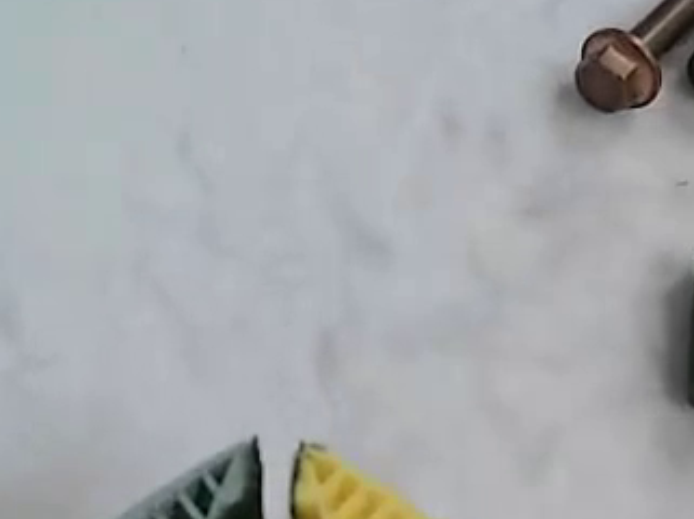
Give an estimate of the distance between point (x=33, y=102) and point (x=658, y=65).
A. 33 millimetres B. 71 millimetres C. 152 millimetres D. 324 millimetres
C
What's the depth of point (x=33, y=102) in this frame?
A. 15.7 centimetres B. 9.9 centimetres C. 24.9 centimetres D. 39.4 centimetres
C
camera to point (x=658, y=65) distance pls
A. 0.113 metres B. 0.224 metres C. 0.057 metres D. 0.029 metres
B
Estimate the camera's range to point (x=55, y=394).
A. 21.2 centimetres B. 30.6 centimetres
A
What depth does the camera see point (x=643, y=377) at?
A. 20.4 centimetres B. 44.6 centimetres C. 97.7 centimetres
A
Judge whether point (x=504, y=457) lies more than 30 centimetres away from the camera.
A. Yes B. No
B
